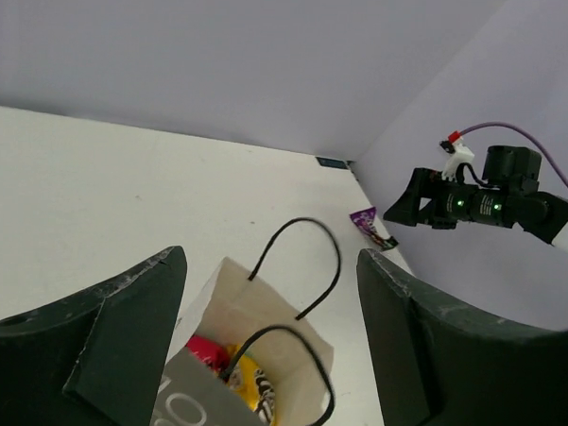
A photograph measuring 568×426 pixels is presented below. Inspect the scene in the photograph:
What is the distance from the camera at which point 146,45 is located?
22.80 inches

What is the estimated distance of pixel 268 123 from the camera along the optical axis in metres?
0.821

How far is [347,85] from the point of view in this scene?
2.671 ft

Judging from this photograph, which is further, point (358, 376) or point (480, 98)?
point (480, 98)

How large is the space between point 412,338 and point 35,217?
539mm

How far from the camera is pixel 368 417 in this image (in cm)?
55.9

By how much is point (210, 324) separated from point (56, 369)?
12.79 inches

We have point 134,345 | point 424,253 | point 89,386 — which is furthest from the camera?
point 424,253

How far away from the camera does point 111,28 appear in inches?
21.25

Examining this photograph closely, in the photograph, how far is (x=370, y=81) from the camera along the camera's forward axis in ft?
2.721

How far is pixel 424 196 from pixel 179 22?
0.483m

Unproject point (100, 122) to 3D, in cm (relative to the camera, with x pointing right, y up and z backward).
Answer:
(-32.3, 16.0, -65.0)

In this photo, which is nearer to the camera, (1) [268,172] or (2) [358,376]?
(2) [358,376]

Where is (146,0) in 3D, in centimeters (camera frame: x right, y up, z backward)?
(-19.6, 30.4, -52.5)

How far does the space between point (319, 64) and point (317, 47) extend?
0.135 feet

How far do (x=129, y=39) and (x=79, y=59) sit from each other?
0.081 meters

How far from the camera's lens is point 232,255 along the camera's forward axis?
0.622m

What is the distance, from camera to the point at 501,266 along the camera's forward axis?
774mm

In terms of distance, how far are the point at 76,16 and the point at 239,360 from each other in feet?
1.657

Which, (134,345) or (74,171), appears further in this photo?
(74,171)

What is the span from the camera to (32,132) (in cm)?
56.4

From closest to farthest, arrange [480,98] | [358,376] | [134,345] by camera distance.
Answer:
[134,345]
[358,376]
[480,98]

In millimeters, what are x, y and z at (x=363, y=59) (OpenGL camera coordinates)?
(165, 319, -771)
